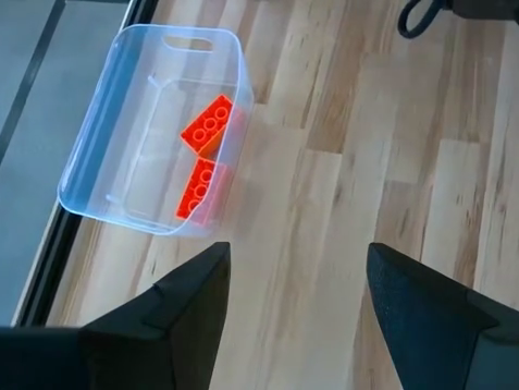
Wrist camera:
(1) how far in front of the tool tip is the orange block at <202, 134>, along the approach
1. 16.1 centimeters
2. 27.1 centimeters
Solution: 2
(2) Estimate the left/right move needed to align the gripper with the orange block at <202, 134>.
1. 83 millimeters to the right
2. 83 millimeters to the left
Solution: 2
